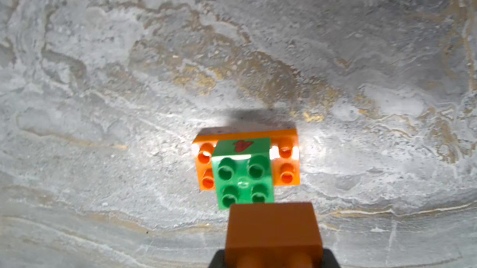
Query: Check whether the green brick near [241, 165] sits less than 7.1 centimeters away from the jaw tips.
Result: Yep
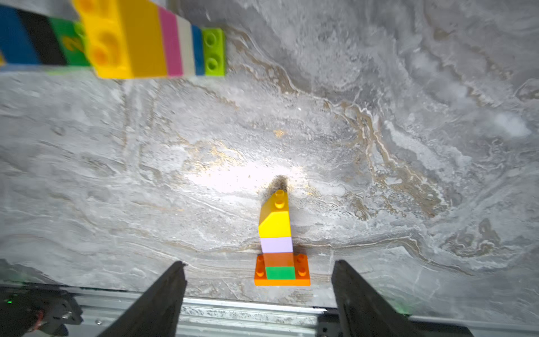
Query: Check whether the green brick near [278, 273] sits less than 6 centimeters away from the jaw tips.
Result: Nope
